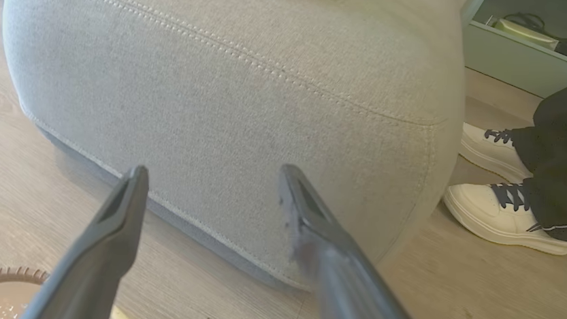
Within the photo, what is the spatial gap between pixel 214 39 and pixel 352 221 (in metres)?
0.208

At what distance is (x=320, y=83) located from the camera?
291 millimetres

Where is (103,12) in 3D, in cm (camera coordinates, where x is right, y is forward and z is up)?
(-18.4, 31.0, 15.2)

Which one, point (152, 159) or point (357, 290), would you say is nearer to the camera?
point (357, 290)

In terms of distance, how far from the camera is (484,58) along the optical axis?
1522 millimetres

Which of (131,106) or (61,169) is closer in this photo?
(131,106)

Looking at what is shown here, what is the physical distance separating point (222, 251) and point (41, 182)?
0.335 meters

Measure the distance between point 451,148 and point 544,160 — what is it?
649mm

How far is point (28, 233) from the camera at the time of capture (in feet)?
1.433

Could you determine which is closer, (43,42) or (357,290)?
(357,290)

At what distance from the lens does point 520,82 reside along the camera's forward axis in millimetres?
1518

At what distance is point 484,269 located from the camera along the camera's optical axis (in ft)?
2.293

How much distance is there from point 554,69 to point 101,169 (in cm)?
168.8

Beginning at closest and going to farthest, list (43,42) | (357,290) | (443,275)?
(357,290) < (43,42) < (443,275)

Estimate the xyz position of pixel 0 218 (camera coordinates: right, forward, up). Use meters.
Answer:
(-0.418, 0.434, -0.091)

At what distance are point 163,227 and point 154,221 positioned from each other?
2.0cm

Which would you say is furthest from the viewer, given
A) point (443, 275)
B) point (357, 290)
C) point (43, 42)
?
point (443, 275)

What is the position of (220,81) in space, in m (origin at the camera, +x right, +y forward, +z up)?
(-0.058, 0.299, 0.072)

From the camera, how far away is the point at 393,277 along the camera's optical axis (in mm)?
615

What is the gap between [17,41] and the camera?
0.355 meters

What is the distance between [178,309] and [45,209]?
0.258m

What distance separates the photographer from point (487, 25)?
1464mm

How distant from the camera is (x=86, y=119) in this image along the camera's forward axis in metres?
0.385
